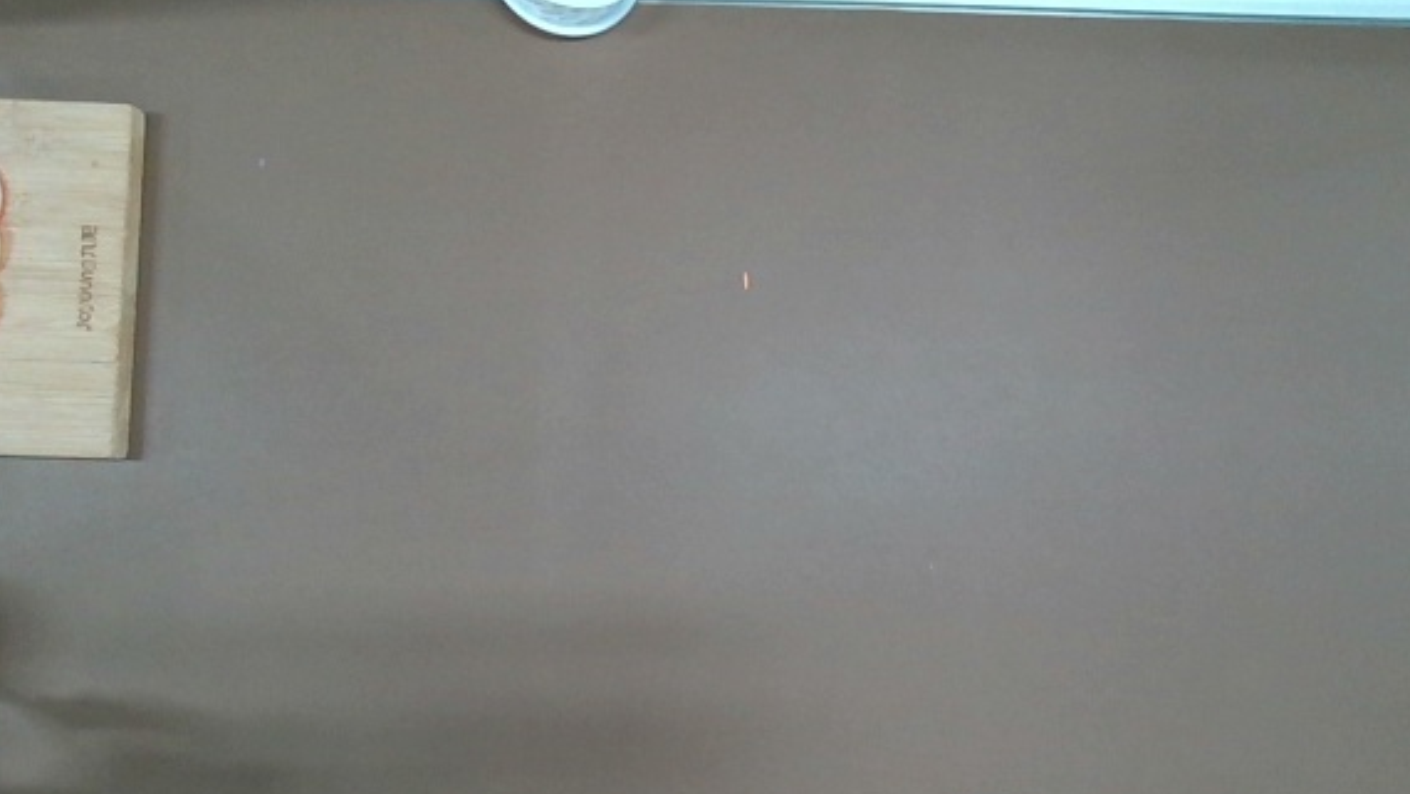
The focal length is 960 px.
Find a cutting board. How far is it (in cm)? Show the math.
Location: (43, 372)
Opposite edges: (48, 102), (48, 456)
Size in pixels = 456 - 102 = 354 px
Real size ≈ 23.5 cm
Depth = focal length * real size / size in pixels = 960 * 23.5 / 354 = 63.7 cm
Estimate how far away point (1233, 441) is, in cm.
65.1
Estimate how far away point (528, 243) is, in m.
0.65
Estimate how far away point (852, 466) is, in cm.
64.8
